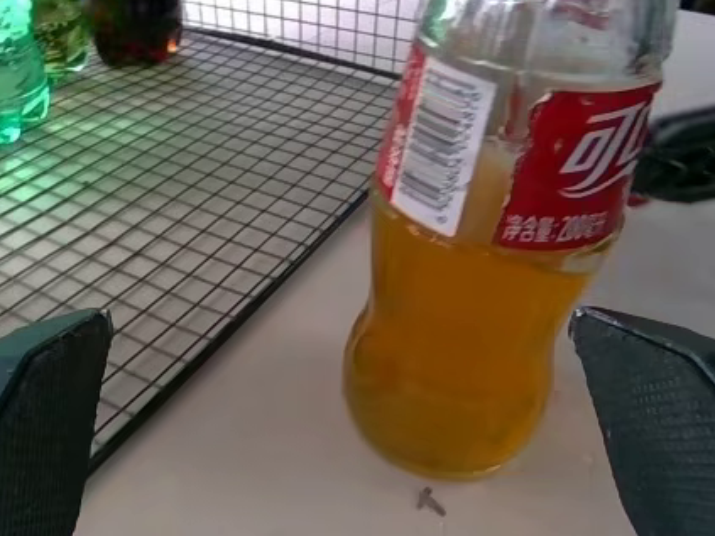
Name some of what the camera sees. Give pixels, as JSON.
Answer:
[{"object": "glass bottle", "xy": [501, 198]}]

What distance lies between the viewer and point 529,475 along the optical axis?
0.621ft

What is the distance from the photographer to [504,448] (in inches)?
7.55

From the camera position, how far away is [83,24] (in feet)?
1.20

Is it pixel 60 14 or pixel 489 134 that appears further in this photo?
pixel 60 14

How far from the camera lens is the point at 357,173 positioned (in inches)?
12.35

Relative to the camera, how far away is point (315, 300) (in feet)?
0.78

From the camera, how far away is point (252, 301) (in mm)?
232

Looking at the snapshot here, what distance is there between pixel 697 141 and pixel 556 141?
0.337 ft

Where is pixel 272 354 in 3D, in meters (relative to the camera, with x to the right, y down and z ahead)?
(-0.027, 0.028, 0.214)

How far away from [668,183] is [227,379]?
0.16 meters

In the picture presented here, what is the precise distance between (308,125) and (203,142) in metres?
0.06

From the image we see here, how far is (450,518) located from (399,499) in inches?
0.54

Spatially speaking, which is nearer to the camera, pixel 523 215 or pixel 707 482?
pixel 707 482

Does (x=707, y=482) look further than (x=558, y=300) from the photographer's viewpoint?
No

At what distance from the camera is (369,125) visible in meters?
0.36

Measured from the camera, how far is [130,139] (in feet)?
1.06

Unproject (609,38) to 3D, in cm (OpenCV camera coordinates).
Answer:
(4.9, -4.5, 13.8)
